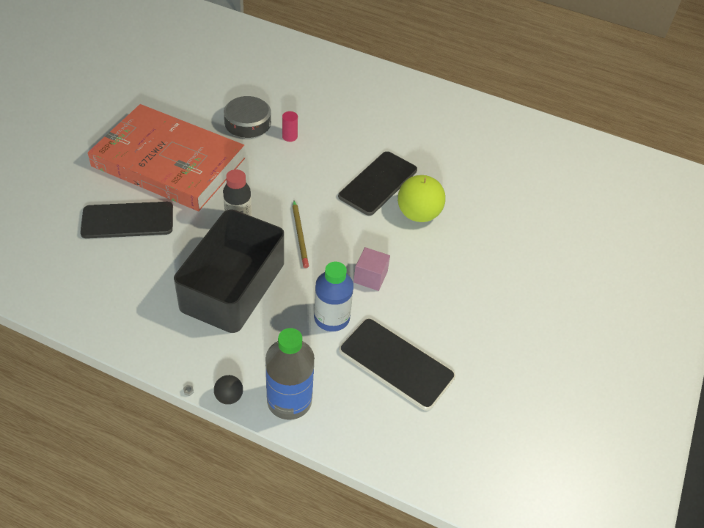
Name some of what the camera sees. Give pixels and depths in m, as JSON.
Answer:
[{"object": "cylinder", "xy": [290, 126], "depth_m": 1.394}, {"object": "book", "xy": [167, 156], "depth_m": 1.330}]

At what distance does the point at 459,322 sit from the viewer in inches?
46.77

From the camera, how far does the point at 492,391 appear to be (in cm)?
111.4

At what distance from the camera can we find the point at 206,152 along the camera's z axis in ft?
4.403

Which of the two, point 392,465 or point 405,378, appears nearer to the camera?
point 392,465

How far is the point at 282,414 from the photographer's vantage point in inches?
41.54

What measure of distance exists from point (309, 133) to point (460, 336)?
1.640 ft

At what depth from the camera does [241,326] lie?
1.151 metres

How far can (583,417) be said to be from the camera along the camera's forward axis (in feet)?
3.598

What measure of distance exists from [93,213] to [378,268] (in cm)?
47.3

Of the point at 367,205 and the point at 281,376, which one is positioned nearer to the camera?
the point at 281,376

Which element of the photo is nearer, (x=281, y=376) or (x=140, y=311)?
(x=281, y=376)

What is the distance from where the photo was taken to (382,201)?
1.329m

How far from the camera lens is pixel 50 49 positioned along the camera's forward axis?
154.7 cm

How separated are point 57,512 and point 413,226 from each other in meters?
0.955

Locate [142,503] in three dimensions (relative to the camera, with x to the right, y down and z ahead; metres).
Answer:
(-0.435, 0.498, 1.628)

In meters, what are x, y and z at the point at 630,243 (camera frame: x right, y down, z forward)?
(0.467, -0.034, 1.316)

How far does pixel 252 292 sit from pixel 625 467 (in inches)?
22.39
